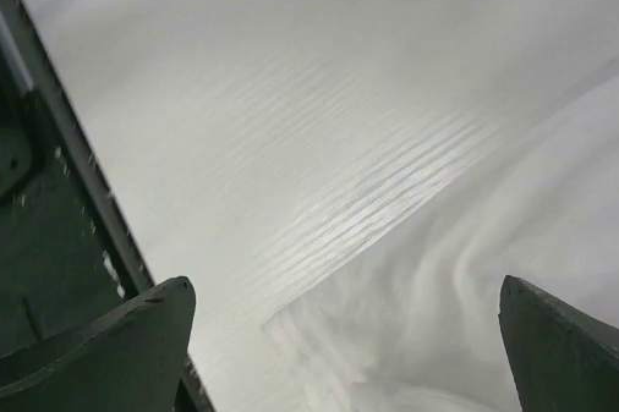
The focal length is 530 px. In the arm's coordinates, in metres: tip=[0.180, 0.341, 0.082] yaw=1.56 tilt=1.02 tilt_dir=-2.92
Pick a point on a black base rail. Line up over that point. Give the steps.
Black base rail: pixel (18, 214)
Where the gripper would land: (414, 285)
Gap right in the picture ≈ -0.238 m
Gap up in the picture ≈ 0.040 m
Picture right, in the arm's axes = (cos(yaw), sin(yaw)) = (cos(1.56), sin(1.56)) = (0.011, 1.000)
Picture up, in the arm's axes = (-sin(yaw), cos(yaw)) = (-1.000, 0.011)
Move = gap right × picture right + gap up × picture up = -0.238 × (0.011, 1.000) + 0.040 × (-1.000, 0.011) = (-0.043, -0.238) m
Target = tip + move = (0.180, 0.341) + (-0.043, -0.238) = (0.137, 0.103) m
Distance to move = √((-0.043)² + (-0.238)²) = 0.242 m
Lined up before moving (within 0.02 m)? 0.242 ≥ 0.02, so no
